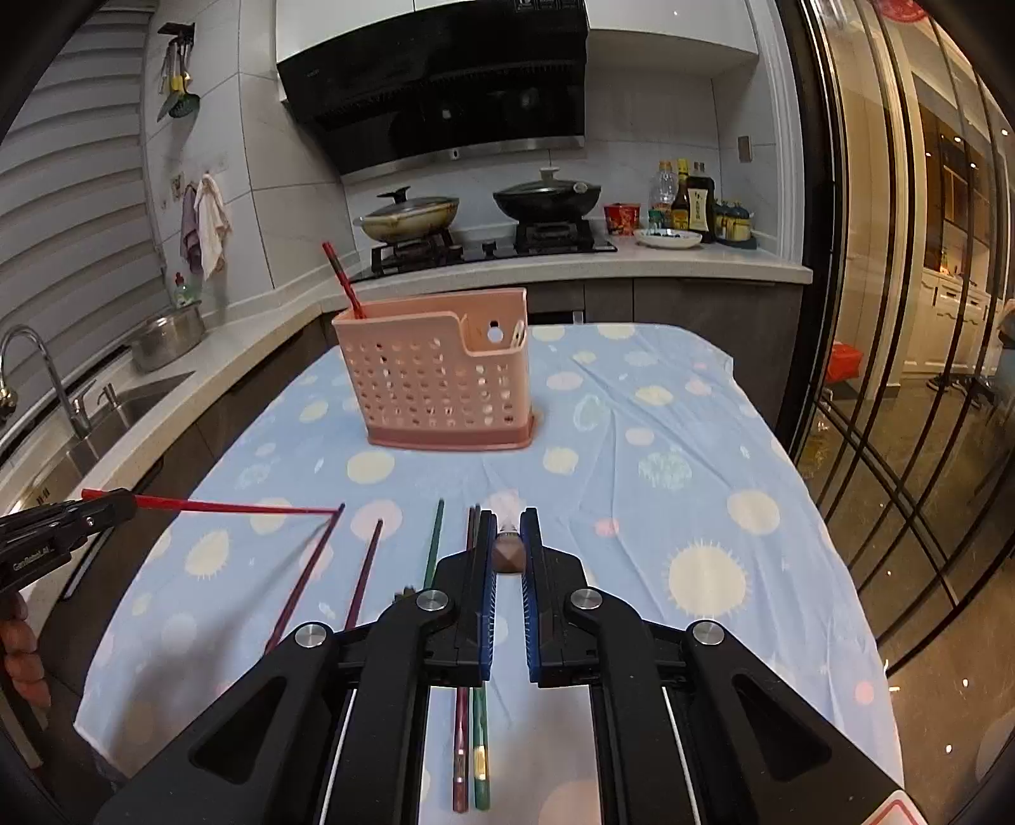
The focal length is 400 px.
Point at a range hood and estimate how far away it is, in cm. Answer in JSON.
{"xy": [470, 98], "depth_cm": 93.1}
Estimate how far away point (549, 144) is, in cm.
109.2
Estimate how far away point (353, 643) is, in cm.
6.6
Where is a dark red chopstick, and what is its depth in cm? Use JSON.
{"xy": [322, 511], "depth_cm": 34.0}
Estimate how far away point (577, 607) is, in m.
0.071
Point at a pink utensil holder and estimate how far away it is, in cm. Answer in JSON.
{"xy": [438, 376], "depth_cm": 35.7}
